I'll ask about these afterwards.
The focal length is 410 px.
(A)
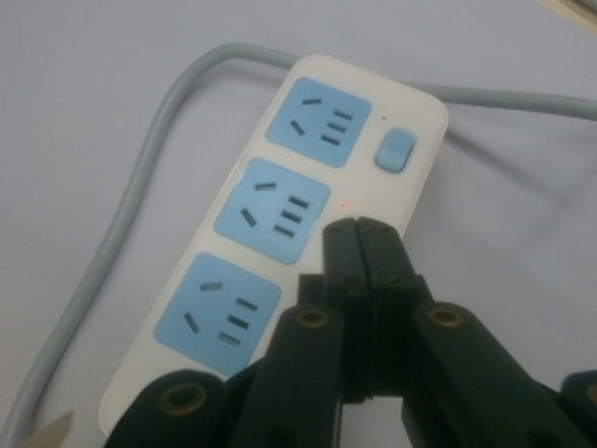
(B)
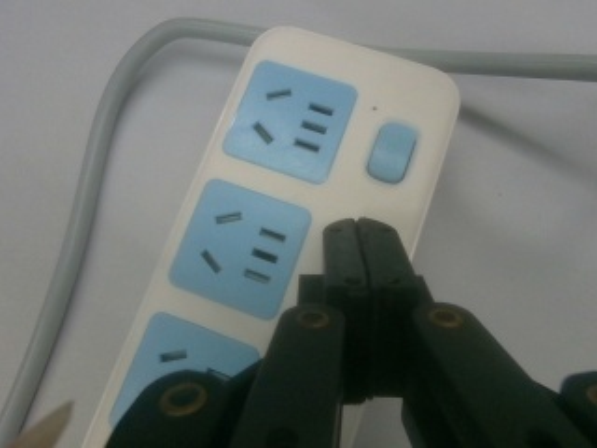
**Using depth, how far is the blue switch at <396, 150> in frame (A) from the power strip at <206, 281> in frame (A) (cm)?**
9 cm

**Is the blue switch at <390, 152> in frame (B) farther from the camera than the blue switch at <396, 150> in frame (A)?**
no

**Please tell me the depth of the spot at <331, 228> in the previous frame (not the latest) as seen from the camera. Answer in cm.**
12 cm

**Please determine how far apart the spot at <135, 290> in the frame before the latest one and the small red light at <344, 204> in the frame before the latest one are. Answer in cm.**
10 cm

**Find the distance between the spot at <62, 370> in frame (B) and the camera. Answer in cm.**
15 cm

